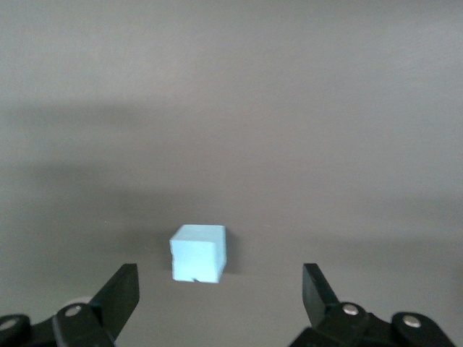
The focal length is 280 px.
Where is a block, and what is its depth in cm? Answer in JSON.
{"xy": [198, 247], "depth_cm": 36.6}
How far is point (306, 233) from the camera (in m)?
0.409
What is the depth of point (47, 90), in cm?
41.2
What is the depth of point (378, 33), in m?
0.349
